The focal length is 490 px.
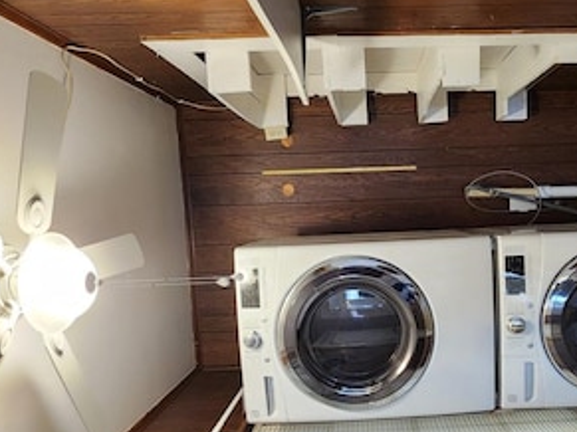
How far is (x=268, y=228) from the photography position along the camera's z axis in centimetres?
258

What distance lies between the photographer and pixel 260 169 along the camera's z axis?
2588 mm

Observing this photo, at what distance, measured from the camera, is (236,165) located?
2.62 m

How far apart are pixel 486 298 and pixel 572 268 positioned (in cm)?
31

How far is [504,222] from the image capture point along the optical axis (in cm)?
238

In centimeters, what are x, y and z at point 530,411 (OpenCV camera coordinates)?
(97, 79, 173)

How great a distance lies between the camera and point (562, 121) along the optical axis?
234 centimetres

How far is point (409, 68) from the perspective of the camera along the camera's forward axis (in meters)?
2.20

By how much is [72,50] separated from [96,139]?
11.7 inches

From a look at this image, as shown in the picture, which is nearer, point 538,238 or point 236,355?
point 538,238

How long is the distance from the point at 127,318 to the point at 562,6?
1895mm

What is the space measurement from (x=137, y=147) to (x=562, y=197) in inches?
75.8

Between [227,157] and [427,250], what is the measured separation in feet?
4.36

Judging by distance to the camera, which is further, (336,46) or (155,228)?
(155,228)

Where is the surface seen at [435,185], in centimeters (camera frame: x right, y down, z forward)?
(77, -15, 243)

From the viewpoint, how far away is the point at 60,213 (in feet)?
5.71

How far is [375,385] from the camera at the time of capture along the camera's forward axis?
1.64 metres

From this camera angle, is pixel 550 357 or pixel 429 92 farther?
pixel 429 92

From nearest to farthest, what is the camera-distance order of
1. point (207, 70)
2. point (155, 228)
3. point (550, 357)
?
point (550, 357) → point (207, 70) → point (155, 228)

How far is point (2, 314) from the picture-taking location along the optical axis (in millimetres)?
1226

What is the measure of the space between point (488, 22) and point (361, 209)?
1.14m

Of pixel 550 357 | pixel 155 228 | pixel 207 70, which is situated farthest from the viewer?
pixel 155 228

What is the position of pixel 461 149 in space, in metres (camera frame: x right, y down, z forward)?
(0.90, -0.33, 2.41)
